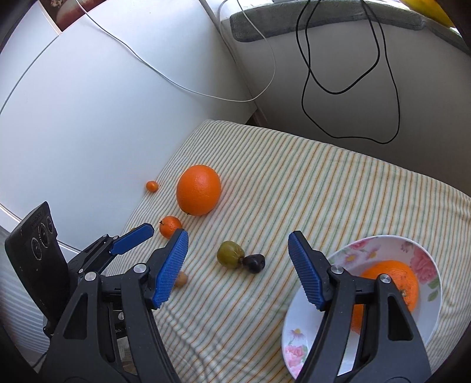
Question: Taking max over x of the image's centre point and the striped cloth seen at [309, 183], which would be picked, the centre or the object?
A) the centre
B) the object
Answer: B

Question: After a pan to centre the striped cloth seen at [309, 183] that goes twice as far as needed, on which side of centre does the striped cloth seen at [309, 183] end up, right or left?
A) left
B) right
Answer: A

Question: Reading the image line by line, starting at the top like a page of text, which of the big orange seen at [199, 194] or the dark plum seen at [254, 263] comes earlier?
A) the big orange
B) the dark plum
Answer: A

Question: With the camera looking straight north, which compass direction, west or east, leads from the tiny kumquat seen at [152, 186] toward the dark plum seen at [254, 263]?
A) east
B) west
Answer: A

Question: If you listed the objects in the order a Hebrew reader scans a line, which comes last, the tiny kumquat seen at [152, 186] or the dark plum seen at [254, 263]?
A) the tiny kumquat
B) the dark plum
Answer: A

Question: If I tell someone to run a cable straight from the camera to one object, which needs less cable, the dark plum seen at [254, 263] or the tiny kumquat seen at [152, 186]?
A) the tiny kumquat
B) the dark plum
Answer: B

